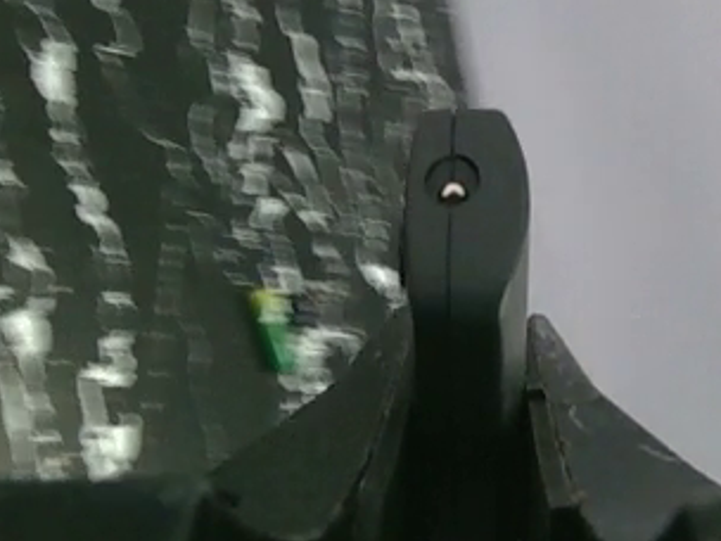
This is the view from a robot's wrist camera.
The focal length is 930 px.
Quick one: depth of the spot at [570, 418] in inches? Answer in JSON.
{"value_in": 3.9}
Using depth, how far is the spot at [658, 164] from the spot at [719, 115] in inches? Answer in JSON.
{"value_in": 2.5}
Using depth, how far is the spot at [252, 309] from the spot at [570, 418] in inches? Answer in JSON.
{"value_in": 15.0}
